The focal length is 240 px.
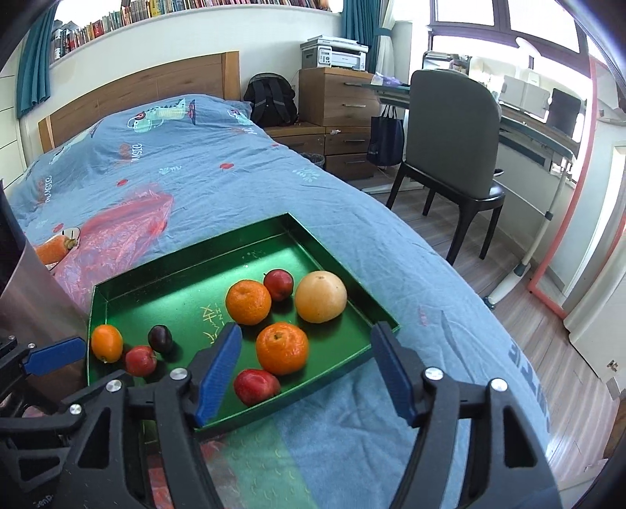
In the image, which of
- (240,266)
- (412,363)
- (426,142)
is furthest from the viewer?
(426,142)

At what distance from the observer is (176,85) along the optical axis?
1.057 meters

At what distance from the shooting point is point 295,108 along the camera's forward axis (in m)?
1.394

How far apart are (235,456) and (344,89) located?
170.9 cm

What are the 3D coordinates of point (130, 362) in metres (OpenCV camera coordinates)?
(-0.162, 0.092, 0.165)

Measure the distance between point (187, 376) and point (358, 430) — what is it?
0.492ft

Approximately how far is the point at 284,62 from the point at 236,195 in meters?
1.555

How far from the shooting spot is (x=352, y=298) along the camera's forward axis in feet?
0.821

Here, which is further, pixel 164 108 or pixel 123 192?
pixel 164 108

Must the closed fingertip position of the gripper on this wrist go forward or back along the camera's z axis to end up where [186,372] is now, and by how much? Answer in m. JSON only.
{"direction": "back", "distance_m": 0.055}

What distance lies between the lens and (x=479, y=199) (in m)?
0.708

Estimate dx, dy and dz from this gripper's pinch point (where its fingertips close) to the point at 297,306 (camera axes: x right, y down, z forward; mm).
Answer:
(-9, 6, 101)

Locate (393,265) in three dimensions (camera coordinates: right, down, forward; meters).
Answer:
(0.107, 0.003, 0.280)

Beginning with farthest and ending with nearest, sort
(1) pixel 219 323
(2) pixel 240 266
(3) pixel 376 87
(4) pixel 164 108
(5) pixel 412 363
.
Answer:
(3) pixel 376 87 → (4) pixel 164 108 → (2) pixel 240 266 → (1) pixel 219 323 → (5) pixel 412 363

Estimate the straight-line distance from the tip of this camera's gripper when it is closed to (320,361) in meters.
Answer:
0.091

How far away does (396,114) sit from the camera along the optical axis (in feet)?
4.201

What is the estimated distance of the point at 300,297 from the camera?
0.227 meters

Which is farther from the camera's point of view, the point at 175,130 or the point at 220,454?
the point at 175,130

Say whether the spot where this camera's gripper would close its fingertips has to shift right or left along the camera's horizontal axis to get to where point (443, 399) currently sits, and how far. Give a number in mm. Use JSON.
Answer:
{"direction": "right", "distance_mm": 43}

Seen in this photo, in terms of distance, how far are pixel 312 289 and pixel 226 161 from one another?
56.2cm

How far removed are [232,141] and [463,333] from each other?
0.930 metres

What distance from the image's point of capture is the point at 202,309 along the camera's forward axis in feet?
0.809

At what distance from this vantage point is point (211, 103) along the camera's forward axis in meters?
1.019

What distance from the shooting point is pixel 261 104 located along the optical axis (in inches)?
49.87

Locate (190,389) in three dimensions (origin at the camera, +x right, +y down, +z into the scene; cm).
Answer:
(-4.0, 4.5, 6.9)

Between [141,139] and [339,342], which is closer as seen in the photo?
[339,342]

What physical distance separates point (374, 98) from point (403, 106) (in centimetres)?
50.2
